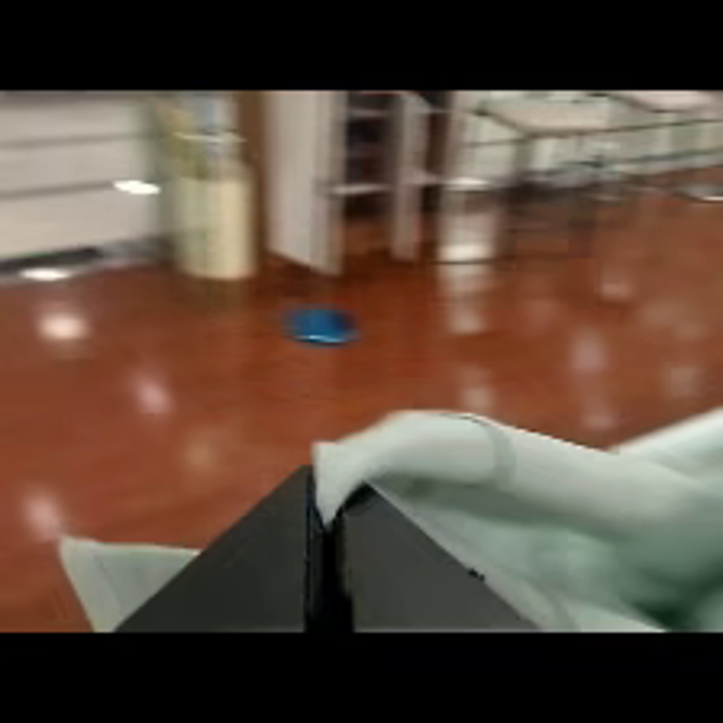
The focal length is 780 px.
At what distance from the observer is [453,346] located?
2117 mm

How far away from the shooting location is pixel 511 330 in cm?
220.8

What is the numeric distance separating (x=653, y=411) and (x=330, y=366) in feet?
2.633

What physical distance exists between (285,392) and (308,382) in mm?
71

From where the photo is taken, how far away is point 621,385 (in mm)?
1981

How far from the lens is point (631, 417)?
1861 millimetres

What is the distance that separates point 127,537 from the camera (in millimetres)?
1428

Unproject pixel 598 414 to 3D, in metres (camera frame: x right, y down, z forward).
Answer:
(0.630, 0.098, 1.866)

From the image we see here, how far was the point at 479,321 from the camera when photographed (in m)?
2.250

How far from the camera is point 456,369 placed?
6.631 feet

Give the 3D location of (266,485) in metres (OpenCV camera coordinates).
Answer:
(-0.145, 0.229, 1.594)

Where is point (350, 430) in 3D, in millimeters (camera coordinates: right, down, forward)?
(30, 130, 1771)

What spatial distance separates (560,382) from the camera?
198.2 cm

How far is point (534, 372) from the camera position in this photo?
202.3cm
